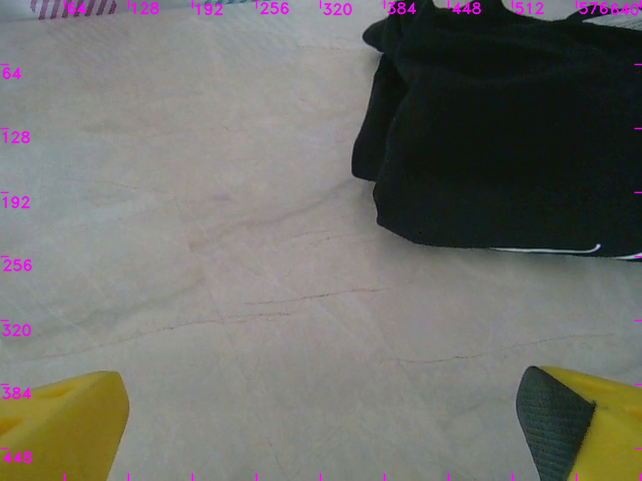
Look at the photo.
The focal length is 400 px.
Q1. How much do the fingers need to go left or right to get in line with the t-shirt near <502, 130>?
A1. right by 7.4 cm

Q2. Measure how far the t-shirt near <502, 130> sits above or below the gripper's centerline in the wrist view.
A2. up by 4.3 cm

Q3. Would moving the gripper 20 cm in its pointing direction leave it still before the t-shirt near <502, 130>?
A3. no

